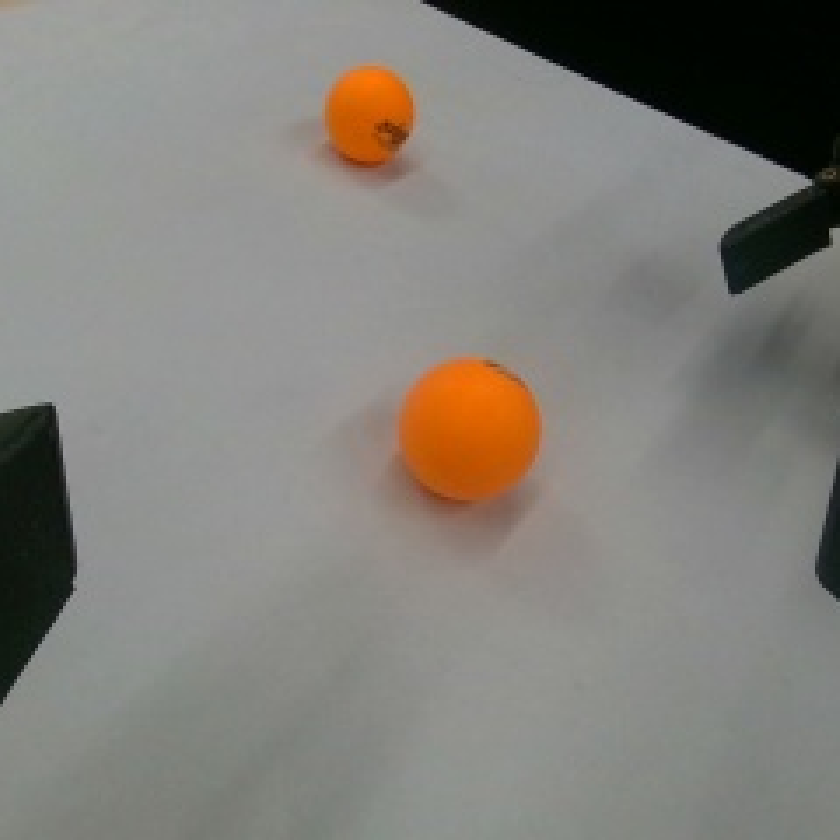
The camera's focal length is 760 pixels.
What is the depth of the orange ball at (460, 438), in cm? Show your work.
Actual size ≈ 3.9 cm
Opposite edges: (420, 479), (521, 378)
Size in pixels = √((521 - 420)² + (479 - 378)²) = 143 px
Depth = focal length × actual size / size in pixels = 760 × 3.9 / 143 = 20.7 cm
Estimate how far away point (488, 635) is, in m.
0.196
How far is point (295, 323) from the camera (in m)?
0.264
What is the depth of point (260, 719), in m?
0.170
